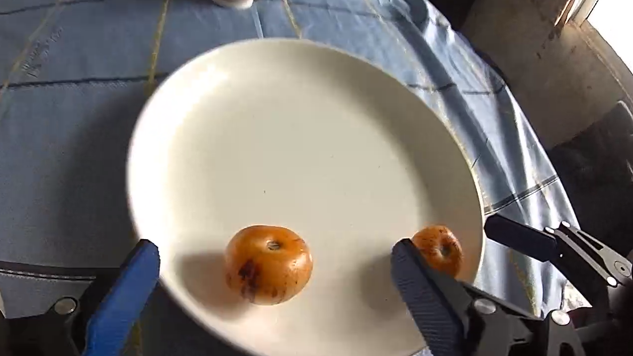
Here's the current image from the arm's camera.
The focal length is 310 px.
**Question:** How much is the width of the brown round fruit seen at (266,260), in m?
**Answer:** About 0.042 m.

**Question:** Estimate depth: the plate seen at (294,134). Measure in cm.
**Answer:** About 23.6 cm.

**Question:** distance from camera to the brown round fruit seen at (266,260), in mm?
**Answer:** About 134 mm.

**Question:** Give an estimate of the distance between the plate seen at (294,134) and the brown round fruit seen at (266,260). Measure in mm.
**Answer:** About 123 mm.

